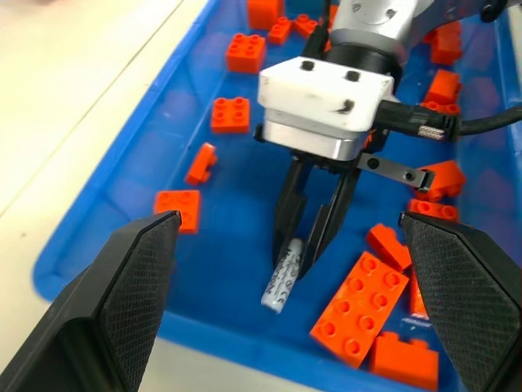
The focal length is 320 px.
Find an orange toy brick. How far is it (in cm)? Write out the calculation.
Location: (347, 328)
Endpoints: (332, 352), (388, 267)
Size in pixels = sqrt((388 - 332)^2 + (352 - 267)^2) = 102 px
Real size ≈ 5.9 cm
Depth = focal length * real size / size in pixels = 320 * 5.9 / 102 = 18.5 cm
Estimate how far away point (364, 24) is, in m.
0.16
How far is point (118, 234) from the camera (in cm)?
7.6
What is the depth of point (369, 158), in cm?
17.0
